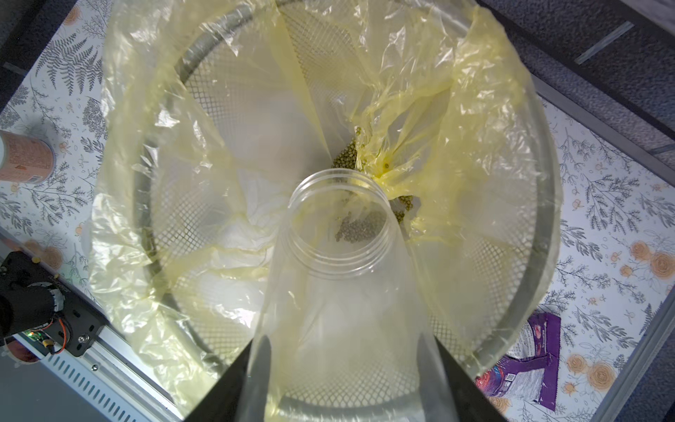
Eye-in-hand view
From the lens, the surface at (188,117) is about 136 millimeters away.
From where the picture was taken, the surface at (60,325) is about 389 millimeters away.
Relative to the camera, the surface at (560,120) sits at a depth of 398 millimeters.
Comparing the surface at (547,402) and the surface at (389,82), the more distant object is the surface at (547,402).
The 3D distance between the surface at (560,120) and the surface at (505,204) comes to 395 millimeters.
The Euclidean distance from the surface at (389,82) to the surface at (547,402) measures 502 millimeters.
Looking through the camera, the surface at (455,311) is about 148 millimeters away.
